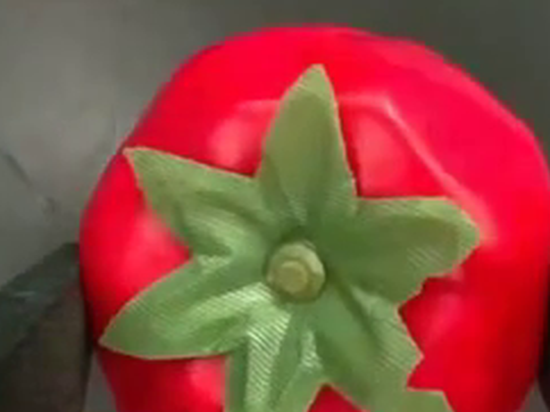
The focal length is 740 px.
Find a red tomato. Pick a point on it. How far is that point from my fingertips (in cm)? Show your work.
Where the fingertips would meet: at (330, 286), depth ≈ 10.9 cm
Red tomato: at (294, 292), depth ≈ 8.8 cm
Forward = object depth − fingertip depth = 8.8 − 10.9 = -2.1 cm
Right of the fingertips ≈ -0.6 cm
Down from the fingertips ≈ -0.3 cm
Straight-line distance = √(forward² + right² + down²) = √((-2.1)² + (-0.6)² + (-0.3)²) = 2.2 cm
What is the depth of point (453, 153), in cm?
9.0
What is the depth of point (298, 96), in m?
0.087
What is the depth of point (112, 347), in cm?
9.4
